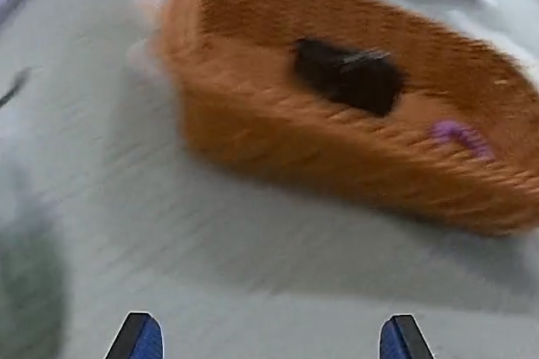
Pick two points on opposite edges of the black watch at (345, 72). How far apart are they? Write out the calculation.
Real span ~ 6.9 cm
Opposite edges: (293, 55), (402, 92)
Span in the image = sqrt((402 - 293)**2 + (92 - 55)**2) = 115 px
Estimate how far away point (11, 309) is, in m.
0.180
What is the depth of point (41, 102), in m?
0.261
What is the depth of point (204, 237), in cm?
24.2
